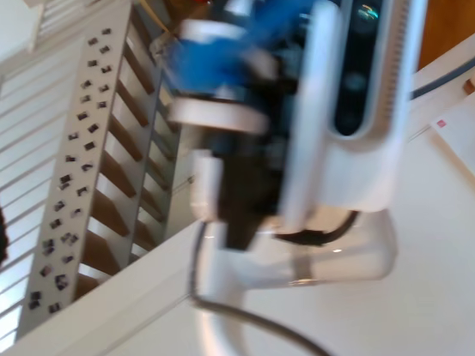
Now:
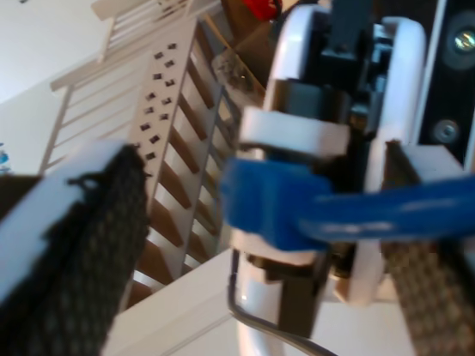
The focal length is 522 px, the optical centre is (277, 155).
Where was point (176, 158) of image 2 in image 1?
[117, 146]
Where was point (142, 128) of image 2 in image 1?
[79, 117]
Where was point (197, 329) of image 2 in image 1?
[151, 315]
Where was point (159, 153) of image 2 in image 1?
[99, 143]
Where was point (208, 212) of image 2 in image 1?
[153, 199]
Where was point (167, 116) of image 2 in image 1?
[105, 103]
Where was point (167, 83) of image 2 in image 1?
[103, 70]
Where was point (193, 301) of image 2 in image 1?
[145, 287]
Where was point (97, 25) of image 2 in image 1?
[25, 12]
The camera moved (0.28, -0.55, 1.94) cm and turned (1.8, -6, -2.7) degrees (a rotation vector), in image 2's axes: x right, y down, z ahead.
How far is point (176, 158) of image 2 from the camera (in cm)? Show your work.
Same point in image 1: (117, 146)
Lens distortion: small
With the camera's turn undone = (117, 146) rotated by (-1.8, 6, 2.7) degrees = (175, 156)
Parallax in y = 156 - 158 = -2 px, too small to triangulate
Estimated depth ≈ 377.4 cm
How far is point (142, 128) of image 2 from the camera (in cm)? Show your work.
Same point in image 1: (79, 117)
Lens distortion: small
With the camera's turn undone = (79, 117) rotated by (-1.8, 6, 2.7) degrees = (141, 127)
Parallax in x = 141 - 142 = -1 px, too small to triangulate
Estimated depth ≈ 369.4 cm
